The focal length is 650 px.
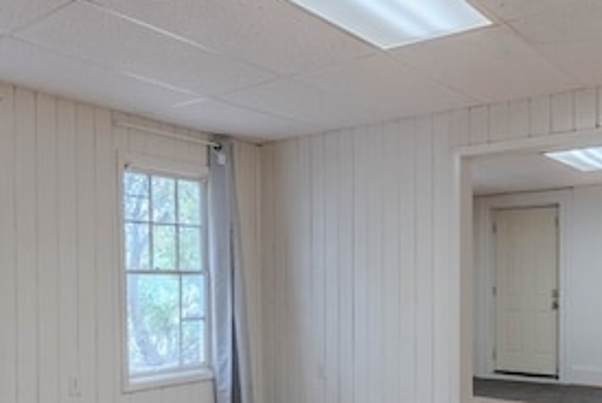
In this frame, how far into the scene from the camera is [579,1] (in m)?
2.81

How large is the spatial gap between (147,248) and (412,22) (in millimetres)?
2654

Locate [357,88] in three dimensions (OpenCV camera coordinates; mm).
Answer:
(354, -677, 4080)

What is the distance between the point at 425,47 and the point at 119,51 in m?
1.56

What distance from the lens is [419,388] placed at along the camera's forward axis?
453 cm

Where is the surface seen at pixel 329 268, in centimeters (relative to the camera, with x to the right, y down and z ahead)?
(23, 55, 514)

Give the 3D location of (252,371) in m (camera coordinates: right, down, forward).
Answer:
(-0.40, 1.43, 5.32)

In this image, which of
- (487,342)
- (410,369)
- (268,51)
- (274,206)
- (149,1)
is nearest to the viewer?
(149,1)

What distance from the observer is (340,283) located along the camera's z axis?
506 centimetres

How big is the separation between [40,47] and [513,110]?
2858 millimetres

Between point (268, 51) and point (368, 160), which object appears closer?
point (268, 51)

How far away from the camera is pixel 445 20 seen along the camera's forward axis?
312 cm

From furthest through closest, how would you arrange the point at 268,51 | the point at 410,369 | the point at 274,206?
the point at 274,206 > the point at 410,369 > the point at 268,51

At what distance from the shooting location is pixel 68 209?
427cm

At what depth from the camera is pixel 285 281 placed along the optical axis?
5.44 meters

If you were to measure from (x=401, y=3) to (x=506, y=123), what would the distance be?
1.67 meters

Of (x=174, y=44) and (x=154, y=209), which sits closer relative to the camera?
(x=174, y=44)

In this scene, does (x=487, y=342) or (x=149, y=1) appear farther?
(x=487, y=342)

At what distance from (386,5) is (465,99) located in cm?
151

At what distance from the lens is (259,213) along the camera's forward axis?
5.65m

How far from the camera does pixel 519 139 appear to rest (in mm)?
4229

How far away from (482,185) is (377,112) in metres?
3.56

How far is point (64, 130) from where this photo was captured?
14.1ft
